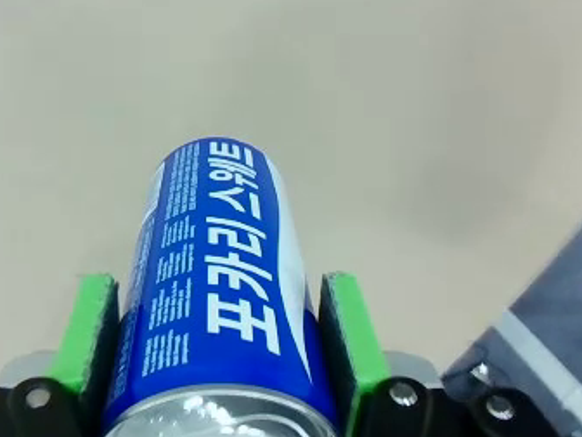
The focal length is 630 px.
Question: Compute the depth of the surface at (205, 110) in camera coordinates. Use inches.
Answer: 14.1 inches from the camera.

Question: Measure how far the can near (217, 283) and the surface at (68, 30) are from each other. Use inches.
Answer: That's roughly 9.8 inches.

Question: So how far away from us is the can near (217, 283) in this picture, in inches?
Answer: Its depth is about 5.0 inches.

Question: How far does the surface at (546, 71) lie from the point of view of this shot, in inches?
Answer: It's 16.3 inches away.

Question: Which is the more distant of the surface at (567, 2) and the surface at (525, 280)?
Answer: The farther one is the surface at (525, 280).

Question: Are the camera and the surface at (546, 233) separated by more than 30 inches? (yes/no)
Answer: No.

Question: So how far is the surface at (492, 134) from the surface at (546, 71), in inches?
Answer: That's roughly 2.4 inches.

